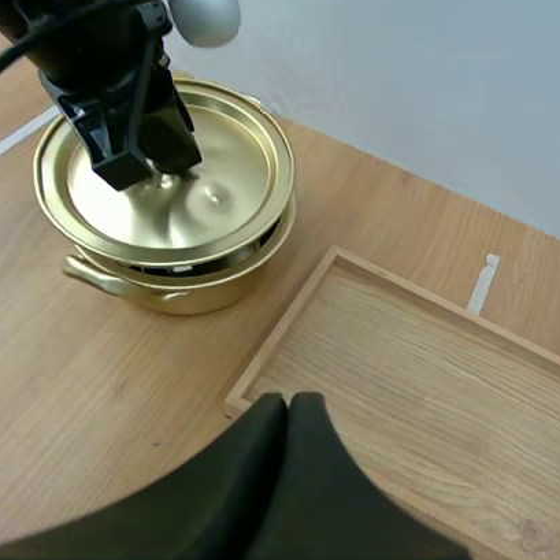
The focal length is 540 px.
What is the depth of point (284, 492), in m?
0.072
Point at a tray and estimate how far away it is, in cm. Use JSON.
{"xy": [489, 434], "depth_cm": 38.7}
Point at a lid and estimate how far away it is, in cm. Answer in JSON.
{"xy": [191, 218], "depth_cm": 36.1}
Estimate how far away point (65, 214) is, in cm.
34.0
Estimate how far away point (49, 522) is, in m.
0.319
